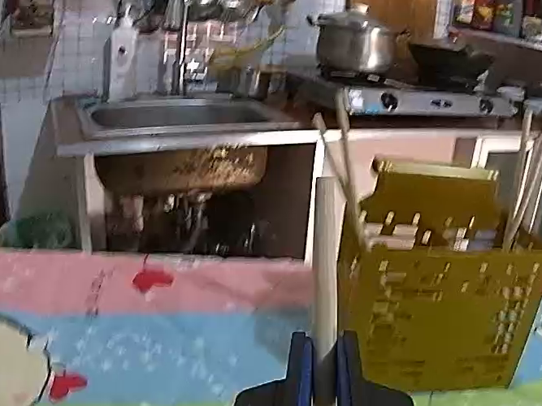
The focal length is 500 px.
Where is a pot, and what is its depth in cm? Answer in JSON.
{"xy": [356, 43], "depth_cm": 138.9}
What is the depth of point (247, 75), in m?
1.557
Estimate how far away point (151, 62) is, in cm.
144.3
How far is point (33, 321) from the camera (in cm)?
38.6
